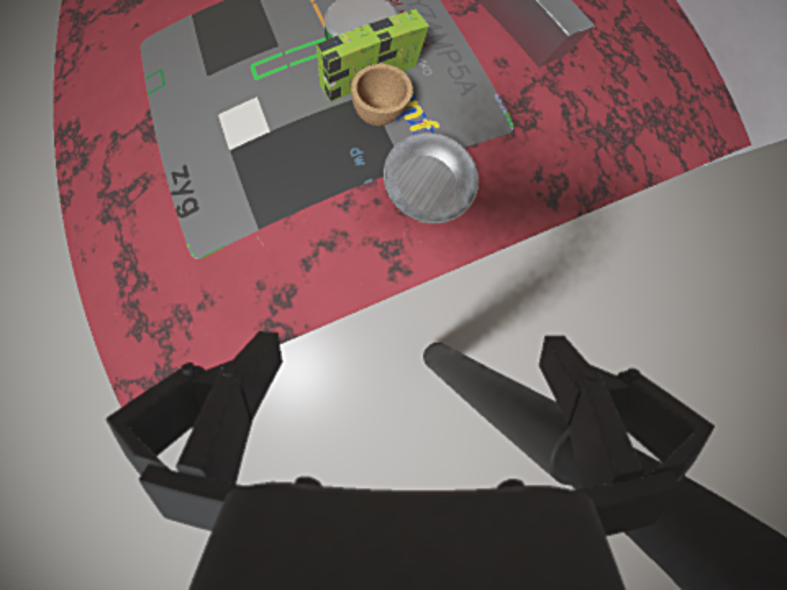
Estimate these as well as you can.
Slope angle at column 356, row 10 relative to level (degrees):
0 deg
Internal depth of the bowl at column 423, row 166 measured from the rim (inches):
0.9 in
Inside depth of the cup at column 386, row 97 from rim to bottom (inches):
1.8 in
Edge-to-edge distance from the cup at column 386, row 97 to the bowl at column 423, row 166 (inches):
0.9 in
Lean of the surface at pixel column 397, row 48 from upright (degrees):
0 deg
